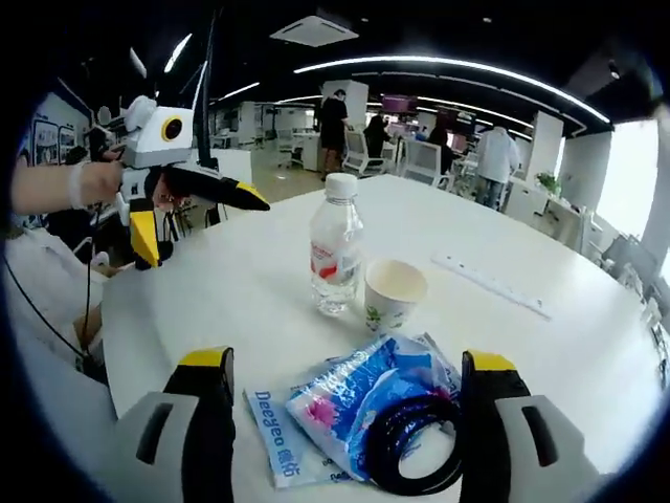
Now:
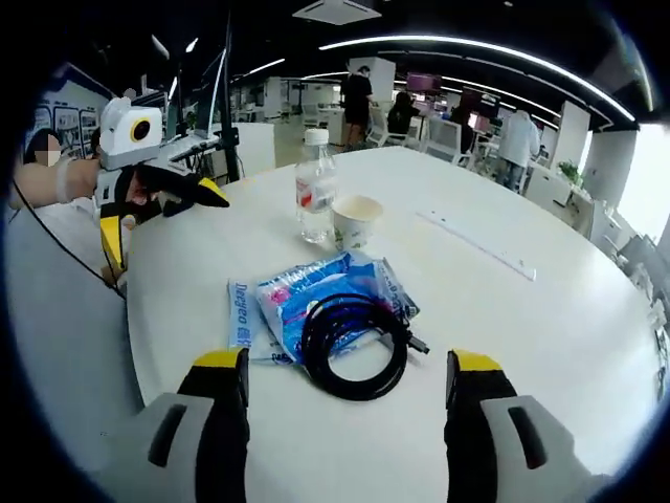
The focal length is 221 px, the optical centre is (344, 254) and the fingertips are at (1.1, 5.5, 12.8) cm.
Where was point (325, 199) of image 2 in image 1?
[352, 269]
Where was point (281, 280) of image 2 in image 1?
[317, 385]
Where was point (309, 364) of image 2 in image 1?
[376, 476]
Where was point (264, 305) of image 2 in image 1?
[306, 425]
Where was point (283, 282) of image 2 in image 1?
[321, 388]
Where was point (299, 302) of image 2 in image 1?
[354, 416]
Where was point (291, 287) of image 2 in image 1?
[334, 394]
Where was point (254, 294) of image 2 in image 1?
[285, 406]
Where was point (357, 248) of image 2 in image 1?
[397, 328]
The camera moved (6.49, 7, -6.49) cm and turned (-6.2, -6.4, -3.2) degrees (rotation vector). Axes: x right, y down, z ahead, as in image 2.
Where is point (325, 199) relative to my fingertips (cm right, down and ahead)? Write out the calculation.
Same point in image 1: (352, 269)
Lens distortion: small
With the camera's turn undone = (352, 269) rotated by (6.2, 6.4, 3.2) degrees = (377, 246)
Parallax in x = 377 - 325 = 52 px
Pixels from centre = 377 - 344 = 33 px
Depth = (focal length · move right - pixels from centre · move ahead) / parallax = (221 · 6.49 - 33 · (-6.49)) / 52 = (1434.29 - (-214.17)) / 52 = 1648.46 / 52 = 31.7 cm
Right of the camera ≈ -2.8 cm
Down from the camera ≈ -8.2 cm
Offset = (right, down, depth) - fingertips = (-2.8, -8.2, 31.7) - (1.1, 5.5, 12.8) = (-3.9, -13.7, 18.9) cm
Is that point where the fingertips would close? no
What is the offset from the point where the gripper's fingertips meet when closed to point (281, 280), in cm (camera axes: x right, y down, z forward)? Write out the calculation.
Same point in image 1: (317, 385)
Lens distortion: too large to triangulate
Estimated depth ≈ 25.9 cm
Right of the camera ≈ -7.7 cm
Down from the camera ≈ 3.1 cm
Offset = (right, down, depth) - fingertips = (-7.7, 3.1, 25.9) - (1.1, 5.5, 12.8) = (-8.8, -2.4, 13.1) cm
Is that point where the fingertips would close? no
